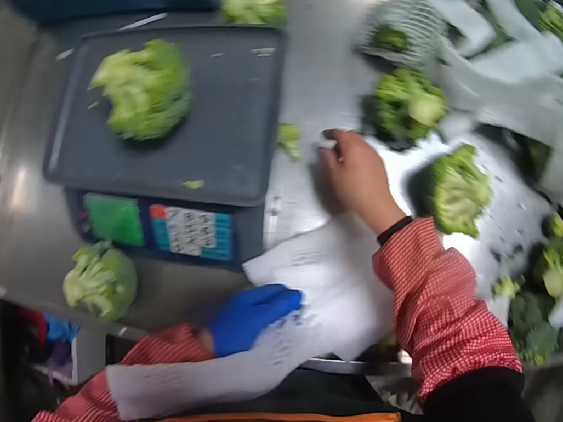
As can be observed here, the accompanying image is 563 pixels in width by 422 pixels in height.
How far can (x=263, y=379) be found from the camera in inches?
12.52

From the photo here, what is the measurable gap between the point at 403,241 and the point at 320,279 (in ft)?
0.452

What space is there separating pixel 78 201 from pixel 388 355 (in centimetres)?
53.1

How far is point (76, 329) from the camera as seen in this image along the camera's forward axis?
0.886m

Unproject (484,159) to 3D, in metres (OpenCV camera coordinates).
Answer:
(0.357, -0.092, 0.506)

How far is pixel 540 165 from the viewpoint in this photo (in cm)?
44.1

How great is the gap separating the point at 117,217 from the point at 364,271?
362 millimetres

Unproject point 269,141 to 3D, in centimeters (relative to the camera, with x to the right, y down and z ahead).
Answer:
(-1.4, -8.1, 38.7)

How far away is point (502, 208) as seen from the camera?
49.8cm

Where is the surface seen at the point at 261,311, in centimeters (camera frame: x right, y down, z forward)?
(-1.9, 10.3, 33.3)

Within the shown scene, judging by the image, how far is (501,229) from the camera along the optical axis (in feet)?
1.628

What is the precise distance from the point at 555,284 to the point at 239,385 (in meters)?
0.471

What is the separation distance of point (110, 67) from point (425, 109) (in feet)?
1.286

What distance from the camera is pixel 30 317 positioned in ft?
2.944

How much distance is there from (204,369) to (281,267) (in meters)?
0.188

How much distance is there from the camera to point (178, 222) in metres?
0.436

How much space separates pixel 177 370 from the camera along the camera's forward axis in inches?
10.55

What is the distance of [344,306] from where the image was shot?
1.388ft
